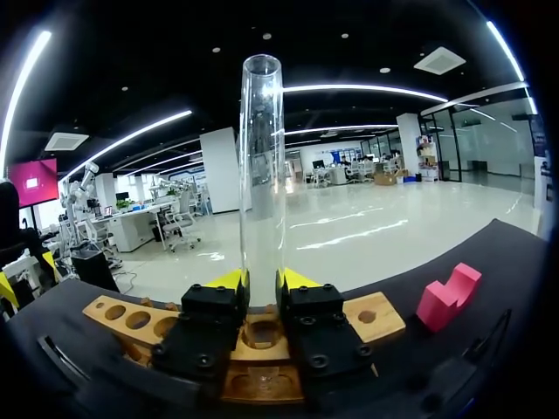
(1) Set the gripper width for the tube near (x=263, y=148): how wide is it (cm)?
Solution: 2.0cm, roughly.
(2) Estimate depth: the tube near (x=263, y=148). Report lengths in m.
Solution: Roughly 0.081m from the viewpoint.
